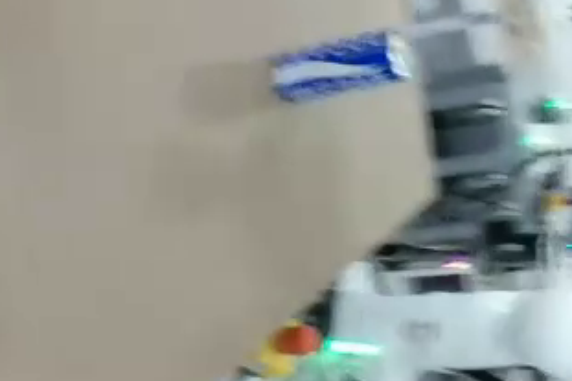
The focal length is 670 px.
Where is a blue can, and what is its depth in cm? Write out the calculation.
Location: (344, 63)
Endpoints: (272, 80), (410, 51)
Size in the image = sqrt((410 - 272)^2 + (80 - 51)^2) = 141 px
Actual size ≈ 14.1 cm
Distance = focal length * actual size / size in the image = 670 * 14.1 / 141 = 67.0 cm
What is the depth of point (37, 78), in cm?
38.7
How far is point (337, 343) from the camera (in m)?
0.96
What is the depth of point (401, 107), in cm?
95.4
